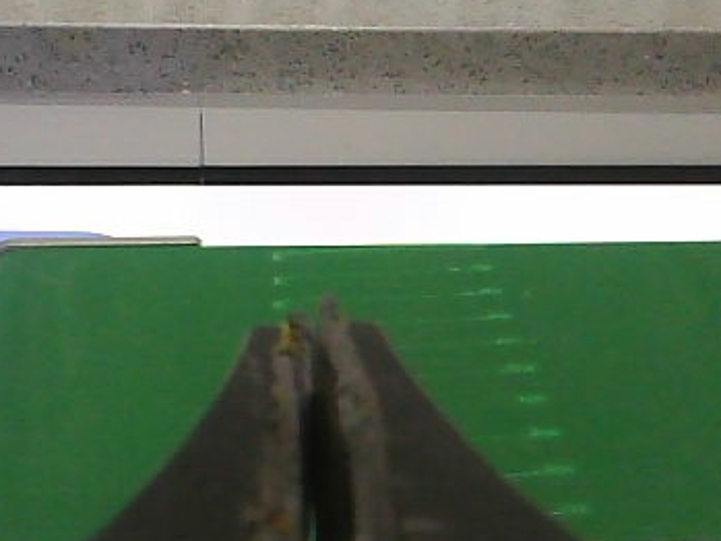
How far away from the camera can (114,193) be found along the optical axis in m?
0.558

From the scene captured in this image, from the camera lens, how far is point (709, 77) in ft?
1.852

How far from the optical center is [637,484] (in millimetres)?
285

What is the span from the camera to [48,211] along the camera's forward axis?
537mm

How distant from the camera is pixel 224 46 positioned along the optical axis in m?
0.528

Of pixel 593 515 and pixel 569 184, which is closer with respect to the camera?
pixel 593 515

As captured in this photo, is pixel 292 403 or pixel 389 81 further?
pixel 389 81

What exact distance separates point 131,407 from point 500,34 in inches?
12.69

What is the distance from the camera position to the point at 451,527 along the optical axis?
0.077 meters

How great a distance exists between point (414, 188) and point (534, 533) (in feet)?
1.654

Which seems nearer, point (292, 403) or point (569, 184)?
point (292, 403)

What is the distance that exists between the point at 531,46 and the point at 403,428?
47.8 centimetres

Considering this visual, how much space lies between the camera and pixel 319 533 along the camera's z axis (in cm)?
11.3

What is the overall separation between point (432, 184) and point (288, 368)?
491 mm

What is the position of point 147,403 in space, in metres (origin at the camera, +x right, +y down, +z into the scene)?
(-0.063, 0.039, 0.304)

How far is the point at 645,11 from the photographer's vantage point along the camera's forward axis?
0.574 m

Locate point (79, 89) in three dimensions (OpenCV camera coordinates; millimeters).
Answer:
(-152, -97, 534)

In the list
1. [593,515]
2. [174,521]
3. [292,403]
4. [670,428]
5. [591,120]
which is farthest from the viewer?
[591,120]

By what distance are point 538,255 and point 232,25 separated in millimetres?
229

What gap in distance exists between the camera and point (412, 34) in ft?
1.747

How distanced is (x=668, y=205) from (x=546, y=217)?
7.3 centimetres

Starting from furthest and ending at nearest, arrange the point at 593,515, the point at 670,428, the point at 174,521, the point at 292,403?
the point at 670,428, the point at 593,515, the point at 292,403, the point at 174,521

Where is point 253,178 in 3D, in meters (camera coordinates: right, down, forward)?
(-0.062, -0.053, 0.580)
